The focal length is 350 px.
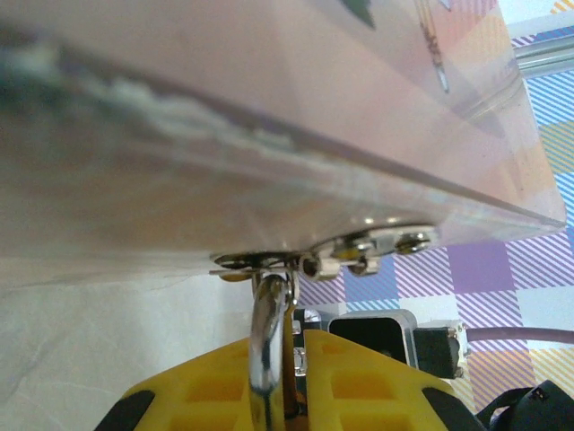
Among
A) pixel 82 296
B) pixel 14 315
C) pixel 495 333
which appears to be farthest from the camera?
pixel 495 333

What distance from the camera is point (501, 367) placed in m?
0.526

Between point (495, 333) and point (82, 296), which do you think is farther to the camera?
point (495, 333)

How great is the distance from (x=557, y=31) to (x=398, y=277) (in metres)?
0.477

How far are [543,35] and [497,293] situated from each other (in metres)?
0.430

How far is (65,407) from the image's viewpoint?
145mm

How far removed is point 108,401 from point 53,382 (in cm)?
3.5

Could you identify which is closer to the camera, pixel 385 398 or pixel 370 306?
pixel 385 398

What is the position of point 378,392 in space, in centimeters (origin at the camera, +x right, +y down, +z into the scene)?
(1.9, 3.4, 6.8)

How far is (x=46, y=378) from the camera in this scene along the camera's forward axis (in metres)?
0.139

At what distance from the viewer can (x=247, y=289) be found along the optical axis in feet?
1.205

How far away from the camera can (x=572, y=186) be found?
1.827 ft

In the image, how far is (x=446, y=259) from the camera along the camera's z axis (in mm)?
582

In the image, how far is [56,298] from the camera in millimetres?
148

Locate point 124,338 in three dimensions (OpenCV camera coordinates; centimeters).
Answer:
(-8.3, 6.4, 18.4)

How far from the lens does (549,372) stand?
0.510 metres

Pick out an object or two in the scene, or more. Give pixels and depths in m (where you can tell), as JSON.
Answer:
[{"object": "metal hasp", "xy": [256, 261]}, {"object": "silver shackle", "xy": [266, 331], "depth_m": 0.061}]

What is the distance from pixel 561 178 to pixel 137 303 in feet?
2.159
